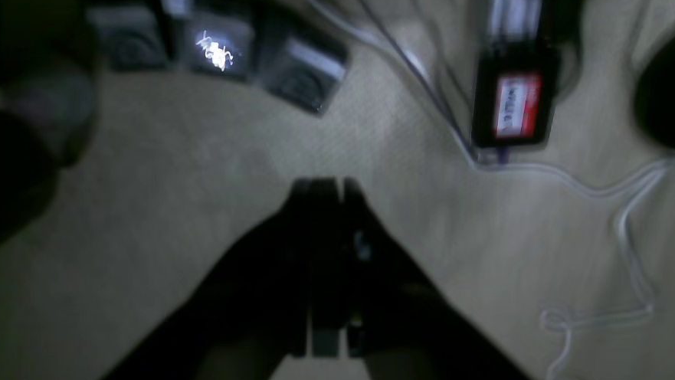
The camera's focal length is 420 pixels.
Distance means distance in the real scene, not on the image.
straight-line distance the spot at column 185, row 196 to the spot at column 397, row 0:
49 cm
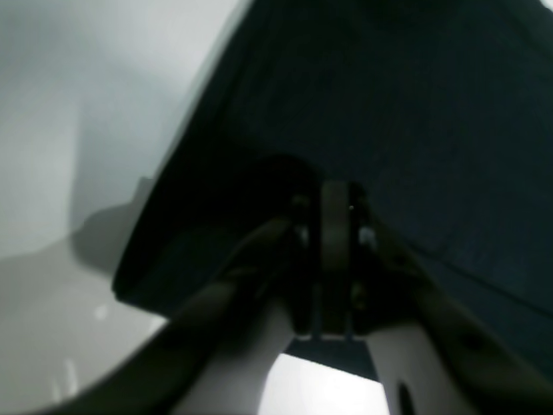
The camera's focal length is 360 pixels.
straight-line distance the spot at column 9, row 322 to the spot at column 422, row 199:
24 cm
